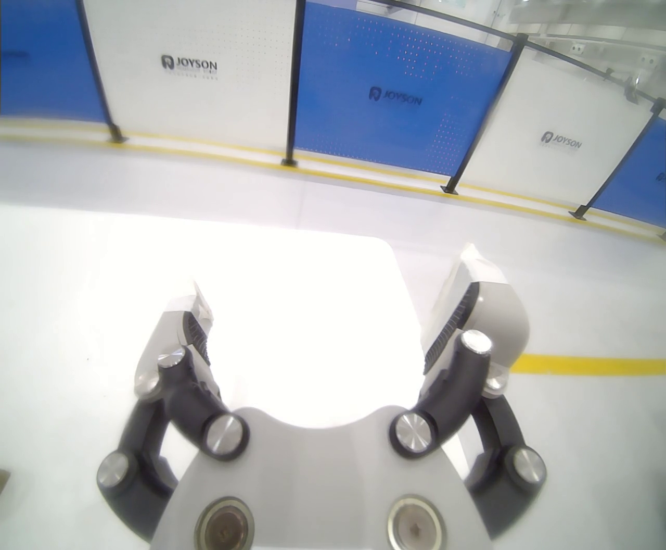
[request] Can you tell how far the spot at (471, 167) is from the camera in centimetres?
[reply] 212 cm
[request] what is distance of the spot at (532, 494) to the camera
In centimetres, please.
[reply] 6 cm
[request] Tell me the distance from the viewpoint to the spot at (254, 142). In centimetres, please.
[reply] 201 cm
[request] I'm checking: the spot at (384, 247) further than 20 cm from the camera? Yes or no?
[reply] yes
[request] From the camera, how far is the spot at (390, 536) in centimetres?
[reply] 4 cm
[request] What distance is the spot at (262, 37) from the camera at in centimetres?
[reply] 154 cm
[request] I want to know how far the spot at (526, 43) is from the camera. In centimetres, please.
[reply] 151 cm
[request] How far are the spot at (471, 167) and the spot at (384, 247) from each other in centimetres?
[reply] 217 cm
